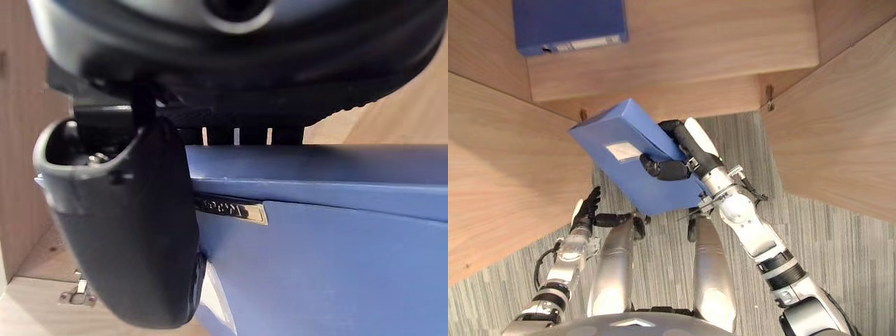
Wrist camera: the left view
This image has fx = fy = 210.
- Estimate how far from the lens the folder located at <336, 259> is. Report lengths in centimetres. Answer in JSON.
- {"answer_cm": 7}
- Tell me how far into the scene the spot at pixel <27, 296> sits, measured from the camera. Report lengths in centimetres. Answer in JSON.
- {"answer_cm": 37}
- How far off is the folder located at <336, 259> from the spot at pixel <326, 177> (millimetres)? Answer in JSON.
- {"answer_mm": 28}
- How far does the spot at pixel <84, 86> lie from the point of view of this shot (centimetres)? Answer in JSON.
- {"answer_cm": 5}
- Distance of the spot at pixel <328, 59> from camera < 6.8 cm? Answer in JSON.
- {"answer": true}
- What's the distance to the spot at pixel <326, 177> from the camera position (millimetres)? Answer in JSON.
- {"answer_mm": 61}
